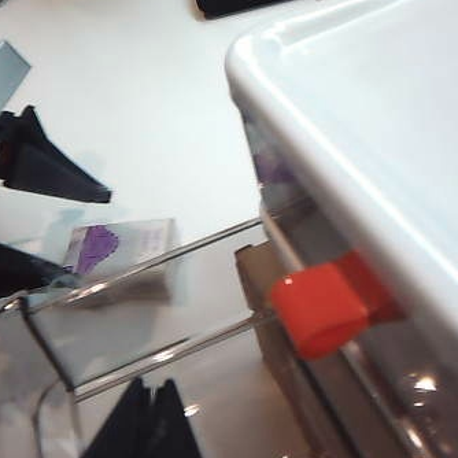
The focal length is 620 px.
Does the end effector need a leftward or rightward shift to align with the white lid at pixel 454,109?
right
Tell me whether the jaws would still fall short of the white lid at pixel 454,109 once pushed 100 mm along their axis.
no
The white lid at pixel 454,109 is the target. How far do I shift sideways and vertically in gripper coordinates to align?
right: 56 mm, then up: 26 mm
